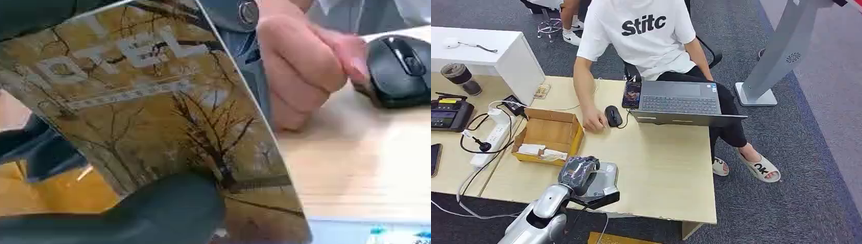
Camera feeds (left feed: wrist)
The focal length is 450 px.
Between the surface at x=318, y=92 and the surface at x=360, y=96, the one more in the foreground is the surface at x=318, y=92.
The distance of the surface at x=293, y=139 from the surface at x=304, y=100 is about 3 cm.
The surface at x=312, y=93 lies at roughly 32 cm from the camera.
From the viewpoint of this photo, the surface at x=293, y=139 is 34 cm away.
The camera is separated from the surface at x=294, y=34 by 31 cm.
